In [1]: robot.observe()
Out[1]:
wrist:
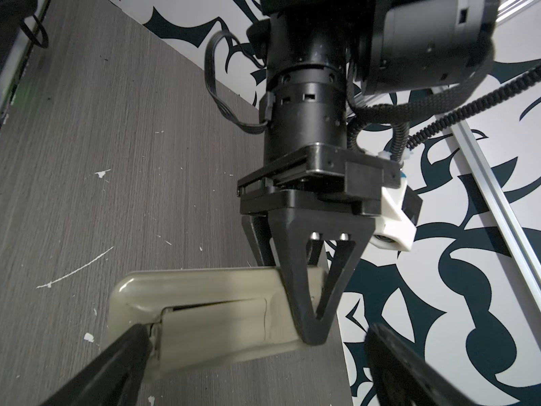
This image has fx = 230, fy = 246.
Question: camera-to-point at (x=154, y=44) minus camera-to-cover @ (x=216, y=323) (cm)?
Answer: About 33.4 cm further away.

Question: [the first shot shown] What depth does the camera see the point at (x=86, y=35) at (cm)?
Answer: 34.9 cm, roughly.

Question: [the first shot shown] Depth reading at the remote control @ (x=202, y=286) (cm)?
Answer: 11.6 cm from the camera.

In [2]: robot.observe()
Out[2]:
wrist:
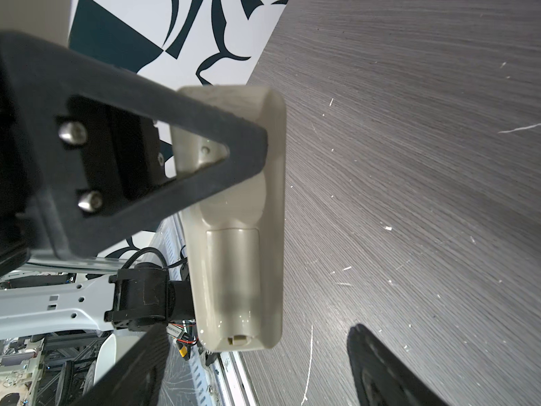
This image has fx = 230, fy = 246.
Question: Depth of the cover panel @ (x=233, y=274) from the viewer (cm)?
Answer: It's 10.7 cm away.

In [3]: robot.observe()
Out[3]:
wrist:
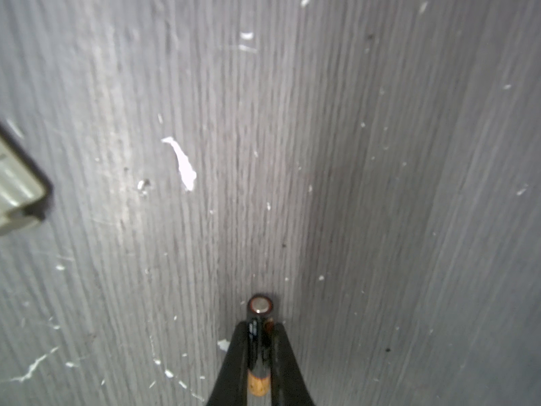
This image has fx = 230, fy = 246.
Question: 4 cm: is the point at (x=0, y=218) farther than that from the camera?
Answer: yes

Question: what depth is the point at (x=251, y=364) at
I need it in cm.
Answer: 8.8 cm, roughly.

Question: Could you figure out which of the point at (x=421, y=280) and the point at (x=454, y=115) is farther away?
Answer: It's the point at (x=421, y=280).

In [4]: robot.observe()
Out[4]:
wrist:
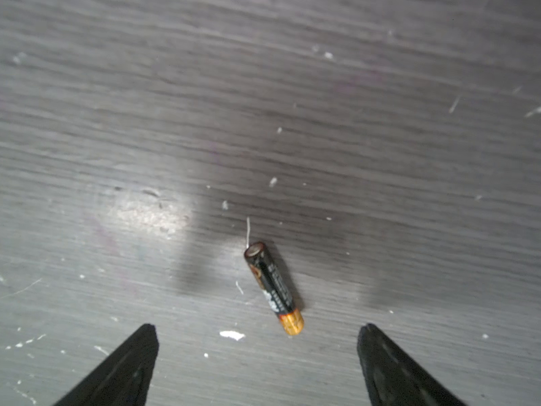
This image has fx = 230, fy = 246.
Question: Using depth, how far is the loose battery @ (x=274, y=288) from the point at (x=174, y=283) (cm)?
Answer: It's about 4.9 cm.

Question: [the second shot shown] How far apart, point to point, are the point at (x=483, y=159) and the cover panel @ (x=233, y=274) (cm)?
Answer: About 21.9 cm, straight-line.

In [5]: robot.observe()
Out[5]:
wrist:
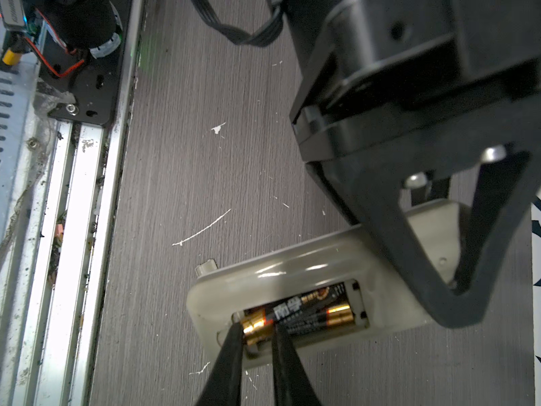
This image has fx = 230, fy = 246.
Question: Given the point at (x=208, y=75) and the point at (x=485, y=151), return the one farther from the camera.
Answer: That would be the point at (x=208, y=75).

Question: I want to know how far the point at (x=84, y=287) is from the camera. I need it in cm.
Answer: The depth is 23.1 cm.

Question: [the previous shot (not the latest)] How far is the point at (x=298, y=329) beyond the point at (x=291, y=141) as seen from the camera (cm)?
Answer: Estimated 2.1 cm.

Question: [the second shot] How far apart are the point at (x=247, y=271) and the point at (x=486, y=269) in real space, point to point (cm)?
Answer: Best guess: 18.8 cm.

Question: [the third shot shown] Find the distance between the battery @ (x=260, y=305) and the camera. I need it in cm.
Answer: It's 8.8 cm away.

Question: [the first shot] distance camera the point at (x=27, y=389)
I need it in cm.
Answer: Depth: 19.8 cm.

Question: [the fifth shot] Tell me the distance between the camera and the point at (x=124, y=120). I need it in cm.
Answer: Roughly 25.9 cm.

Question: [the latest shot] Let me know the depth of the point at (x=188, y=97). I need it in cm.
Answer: About 28.2 cm.

